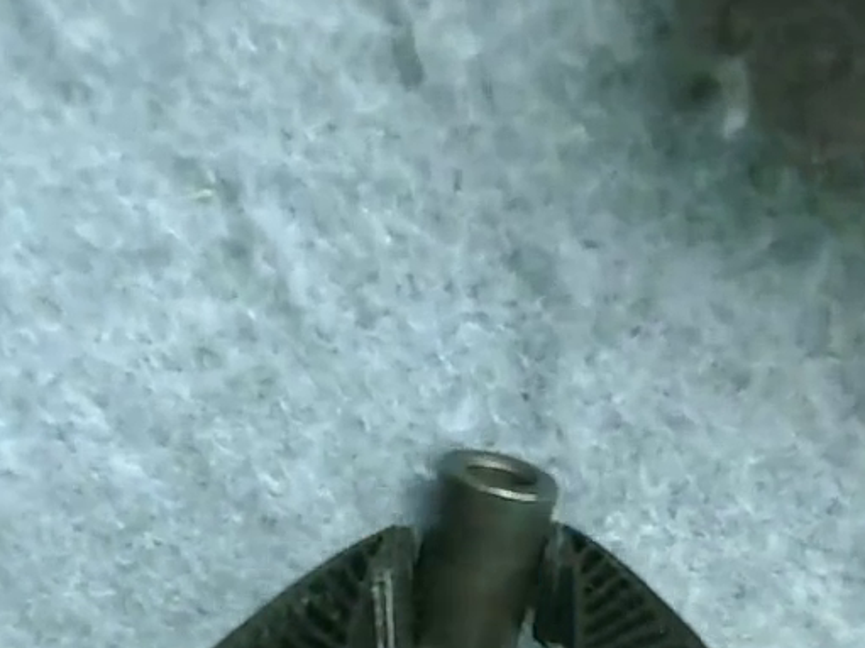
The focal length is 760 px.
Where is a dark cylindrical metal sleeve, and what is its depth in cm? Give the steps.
Location: (478, 565)
Edge pixels: (416, 565), (531, 593)
Span in pixels = √((531 - 416)² + (593 - 565)²) = 118 px
Physical span ≈ 1.7 cm
Depth = focal length · physical span / span in pixels = 760 · 1.7 / 118 = 10.9 cm
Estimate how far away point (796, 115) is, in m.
0.106
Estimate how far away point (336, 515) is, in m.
0.123
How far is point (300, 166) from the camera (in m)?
0.113
